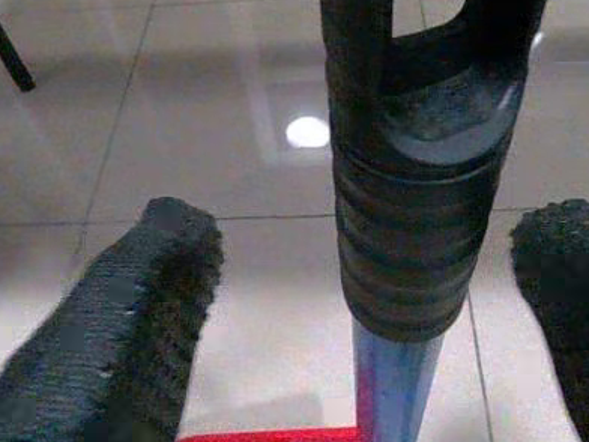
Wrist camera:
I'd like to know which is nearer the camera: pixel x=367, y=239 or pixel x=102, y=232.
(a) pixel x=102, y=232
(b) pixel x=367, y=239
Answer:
b
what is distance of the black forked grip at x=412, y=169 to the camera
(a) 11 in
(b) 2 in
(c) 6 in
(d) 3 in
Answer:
d
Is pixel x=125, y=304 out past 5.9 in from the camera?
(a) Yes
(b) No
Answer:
b
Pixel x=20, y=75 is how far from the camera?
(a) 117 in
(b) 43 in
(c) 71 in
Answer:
b
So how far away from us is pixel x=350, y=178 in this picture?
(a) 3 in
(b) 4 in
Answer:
a
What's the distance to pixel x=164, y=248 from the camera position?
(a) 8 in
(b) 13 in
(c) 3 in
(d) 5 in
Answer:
c
